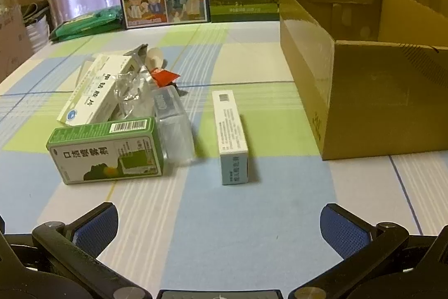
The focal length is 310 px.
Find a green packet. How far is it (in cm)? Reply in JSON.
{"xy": [108, 20], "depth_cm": 74.1}
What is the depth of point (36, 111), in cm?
46.2
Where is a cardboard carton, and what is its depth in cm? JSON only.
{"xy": [388, 77], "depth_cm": 25.4}
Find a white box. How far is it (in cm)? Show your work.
Position in the image: (232, 146)
Edge pixels: (217, 138), (244, 135)
Size in the image = sqrt((244 - 217)^2 + (138 - 135)^2) = 27 px
Physical size ≈ 2.5 cm
Distance = focal length * physical size / size in the image = 310 * 2.5 / 27 = 28.7 cm
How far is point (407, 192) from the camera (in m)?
0.263
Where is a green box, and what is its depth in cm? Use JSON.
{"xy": [108, 150], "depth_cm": 29.2}
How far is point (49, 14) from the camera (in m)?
1.546
